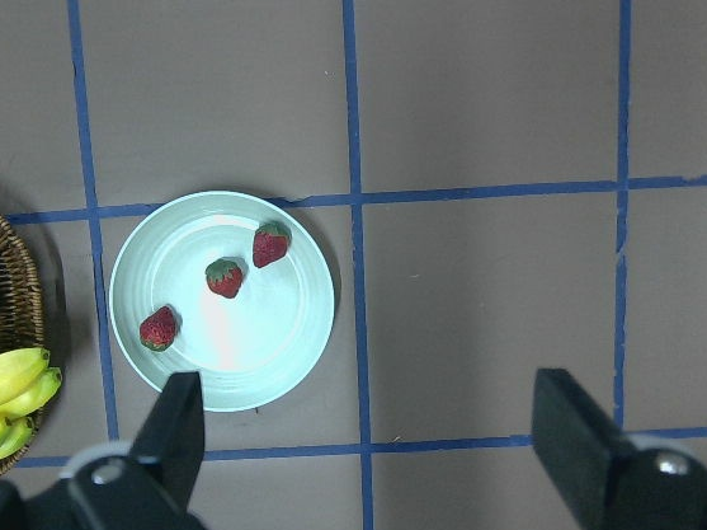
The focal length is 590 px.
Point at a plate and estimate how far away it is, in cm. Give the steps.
Pixel: (270, 353)
Edges: (117, 258), (327, 341)
Span in pixels = sqrt((327 - 117)^2 + (341 - 258)^2) = 226 px
Physical span ≈ 19.8 cm
Depth = focal length * physical span / span in pixels = 590 * 19.8 / 226 = 51.7 cm
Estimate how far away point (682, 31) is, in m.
0.513
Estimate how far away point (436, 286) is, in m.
0.542
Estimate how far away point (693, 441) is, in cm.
56.1
